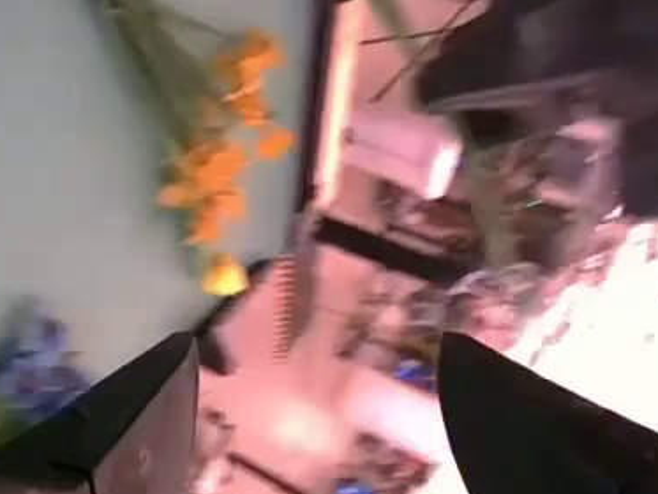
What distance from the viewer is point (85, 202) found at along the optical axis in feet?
1.11

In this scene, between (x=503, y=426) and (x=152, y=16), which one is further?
(x=152, y=16)

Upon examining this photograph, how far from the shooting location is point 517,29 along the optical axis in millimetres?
210

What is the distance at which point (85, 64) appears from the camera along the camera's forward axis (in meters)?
0.30

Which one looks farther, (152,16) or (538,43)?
(152,16)

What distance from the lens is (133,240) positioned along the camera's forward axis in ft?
1.31

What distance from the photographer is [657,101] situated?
207 mm

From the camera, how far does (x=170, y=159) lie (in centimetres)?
38.1

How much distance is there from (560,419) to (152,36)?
29.7 centimetres

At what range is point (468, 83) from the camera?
212 millimetres

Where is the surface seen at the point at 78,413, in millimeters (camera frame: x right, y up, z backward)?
(-31, -21, -68)

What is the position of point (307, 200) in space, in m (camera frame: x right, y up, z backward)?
(-0.024, 0.049, -0.610)

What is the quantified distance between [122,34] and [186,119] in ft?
0.22

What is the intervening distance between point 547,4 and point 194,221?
0.26 m

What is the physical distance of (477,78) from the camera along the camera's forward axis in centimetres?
21.2

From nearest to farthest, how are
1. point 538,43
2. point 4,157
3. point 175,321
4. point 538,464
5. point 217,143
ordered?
point 538,464 → point 538,43 → point 4,157 → point 217,143 → point 175,321

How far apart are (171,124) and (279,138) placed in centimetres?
10.5

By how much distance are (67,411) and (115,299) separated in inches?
14.04

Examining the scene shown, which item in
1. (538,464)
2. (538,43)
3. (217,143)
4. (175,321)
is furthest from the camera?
(175,321)

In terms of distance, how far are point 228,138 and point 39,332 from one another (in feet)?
0.61

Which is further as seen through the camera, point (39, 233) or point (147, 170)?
point (147, 170)

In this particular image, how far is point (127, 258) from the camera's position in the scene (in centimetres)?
39.8

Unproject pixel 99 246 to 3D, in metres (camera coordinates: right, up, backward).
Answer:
(-0.152, 0.001, -0.364)
